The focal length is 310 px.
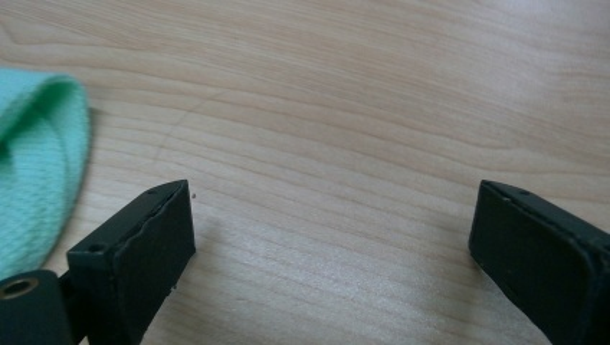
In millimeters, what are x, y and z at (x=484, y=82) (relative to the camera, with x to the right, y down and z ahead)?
(78, -39, 135)

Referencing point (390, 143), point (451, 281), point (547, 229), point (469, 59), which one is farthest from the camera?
point (469, 59)

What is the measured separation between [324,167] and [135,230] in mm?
68

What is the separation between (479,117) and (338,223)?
7.5 centimetres

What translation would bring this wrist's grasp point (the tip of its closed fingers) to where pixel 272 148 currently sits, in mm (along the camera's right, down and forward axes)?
(-21, -15, 6)

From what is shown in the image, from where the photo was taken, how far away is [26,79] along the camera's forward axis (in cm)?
10.8

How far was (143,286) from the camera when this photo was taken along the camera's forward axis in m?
0.063

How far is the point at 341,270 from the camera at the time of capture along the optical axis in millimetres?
97

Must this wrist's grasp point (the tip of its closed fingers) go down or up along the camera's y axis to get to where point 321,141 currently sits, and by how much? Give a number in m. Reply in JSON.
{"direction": "up", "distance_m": 0.018}

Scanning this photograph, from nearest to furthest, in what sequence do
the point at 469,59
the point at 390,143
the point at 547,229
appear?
1. the point at 547,229
2. the point at 390,143
3. the point at 469,59

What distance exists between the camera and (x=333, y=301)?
0.093 meters

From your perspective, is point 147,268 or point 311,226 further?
point 311,226

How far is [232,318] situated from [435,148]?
0.092m

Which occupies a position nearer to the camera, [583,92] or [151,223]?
[151,223]

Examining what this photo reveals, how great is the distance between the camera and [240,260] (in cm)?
9.8

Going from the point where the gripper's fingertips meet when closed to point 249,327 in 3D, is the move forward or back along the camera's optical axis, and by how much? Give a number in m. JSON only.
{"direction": "back", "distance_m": 0.023}

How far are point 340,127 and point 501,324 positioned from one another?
0.082 meters

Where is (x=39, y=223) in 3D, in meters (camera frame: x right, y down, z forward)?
(-0.085, 0.016, 0.099)

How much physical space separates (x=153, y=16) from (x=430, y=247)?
163 millimetres

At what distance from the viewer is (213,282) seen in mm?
95

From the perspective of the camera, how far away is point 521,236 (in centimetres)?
6.8

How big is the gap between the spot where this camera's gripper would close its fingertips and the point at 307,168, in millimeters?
11

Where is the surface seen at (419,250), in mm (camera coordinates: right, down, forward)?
(37, 25, 100)

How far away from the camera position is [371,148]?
119 millimetres

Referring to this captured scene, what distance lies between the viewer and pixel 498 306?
0.305ft

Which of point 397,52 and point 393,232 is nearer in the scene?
point 393,232

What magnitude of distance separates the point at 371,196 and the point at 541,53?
113mm
